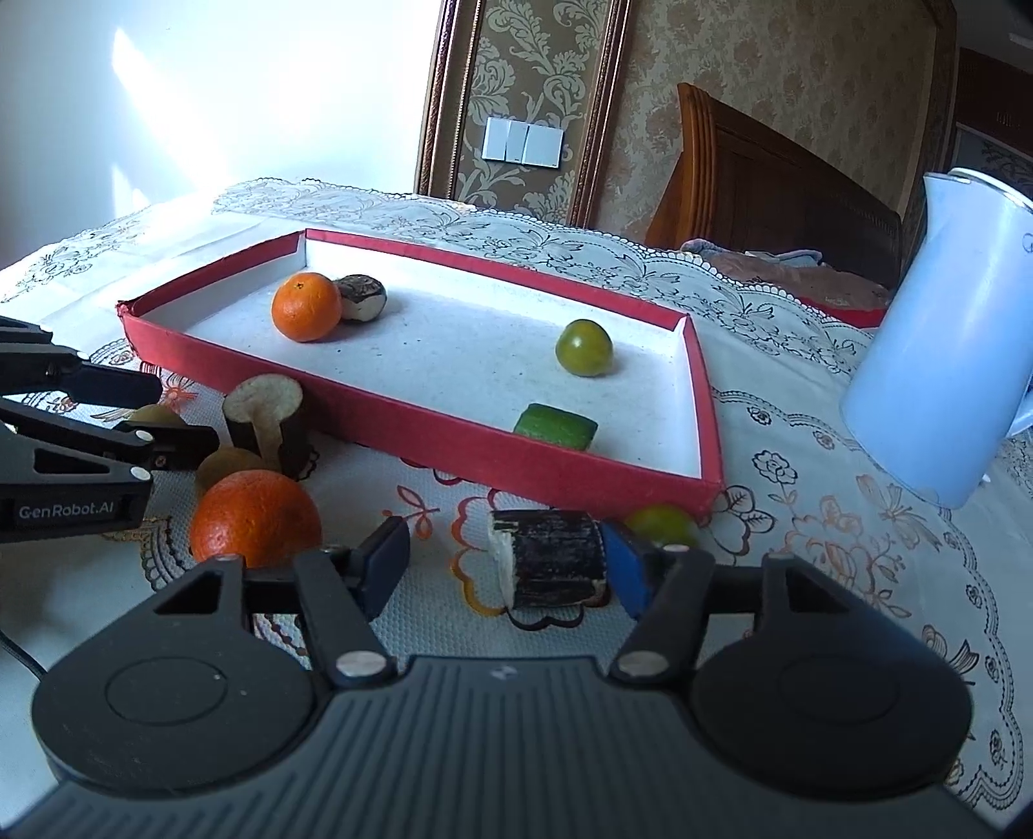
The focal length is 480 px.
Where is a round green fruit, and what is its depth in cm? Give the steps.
Position in the image: (582, 348)
Edge pixels: (555, 348), (613, 348)
Apparent span = 613 - 555 = 58 px
Physical span ≈ 3.3 cm
Depth = focal length × physical span / apparent span = 480 × 3.3 / 58 = 27.3 cm
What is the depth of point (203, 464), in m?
0.151
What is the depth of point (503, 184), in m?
0.921
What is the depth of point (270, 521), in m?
0.126
